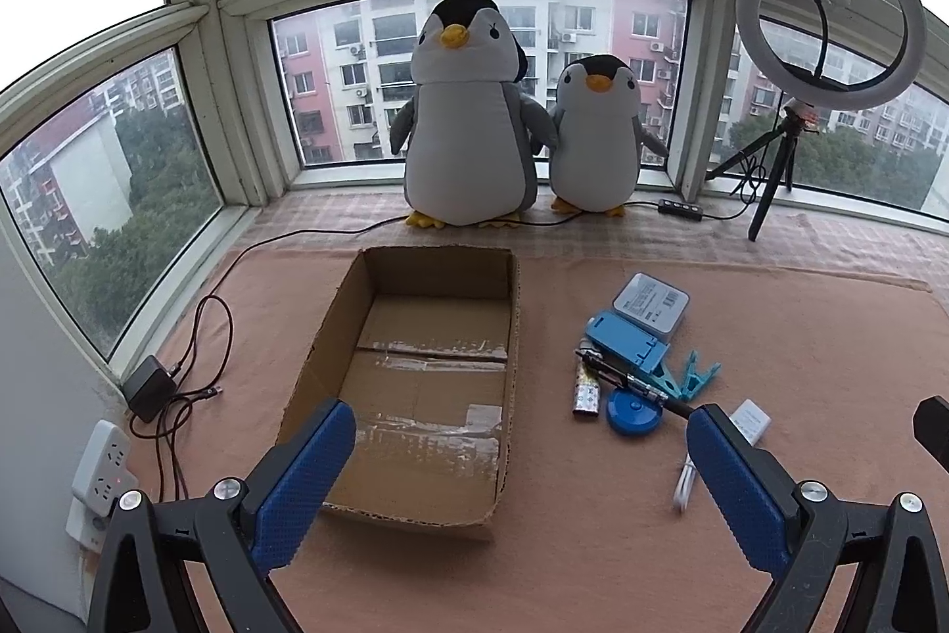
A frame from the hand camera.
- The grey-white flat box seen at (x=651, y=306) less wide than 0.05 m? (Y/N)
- N
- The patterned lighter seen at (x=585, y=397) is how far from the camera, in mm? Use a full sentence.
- The distance between the lens and the patterned lighter seen at (x=585, y=397) is 341 mm.
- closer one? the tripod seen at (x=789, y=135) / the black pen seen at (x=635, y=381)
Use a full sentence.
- Depth-wise, of the tripod seen at (x=789, y=135) and the black pen seen at (x=635, y=381), the nearer is the black pen.
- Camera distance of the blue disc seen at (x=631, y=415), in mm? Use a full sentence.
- From where the picture was taken, the blue disc seen at (x=631, y=415) is about 323 mm away.
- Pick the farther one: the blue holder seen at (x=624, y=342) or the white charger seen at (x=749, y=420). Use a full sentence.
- In terms of distance to the camera, between the blue holder seen at (x=624, y=342) and the white charger seen at (x=749, y=420) the larger belongs to the blue holder.
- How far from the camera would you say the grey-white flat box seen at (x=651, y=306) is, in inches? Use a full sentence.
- From where the picture was taken, the grey-white flat box seen at (x=651, y=306) is about 15.8 in away.
